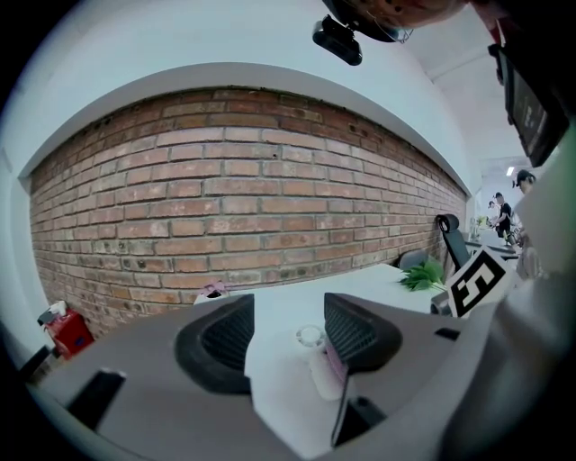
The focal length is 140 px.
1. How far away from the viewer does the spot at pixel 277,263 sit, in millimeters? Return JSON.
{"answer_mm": 443}
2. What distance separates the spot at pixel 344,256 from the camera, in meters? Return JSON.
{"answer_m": 0.518}
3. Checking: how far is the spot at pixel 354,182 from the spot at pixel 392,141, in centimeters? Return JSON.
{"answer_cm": 43.3}
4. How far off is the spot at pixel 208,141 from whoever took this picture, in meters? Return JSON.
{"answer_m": 0.345}
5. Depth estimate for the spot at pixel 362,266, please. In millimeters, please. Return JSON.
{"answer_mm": 552}
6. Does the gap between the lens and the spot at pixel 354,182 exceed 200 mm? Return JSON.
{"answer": true}
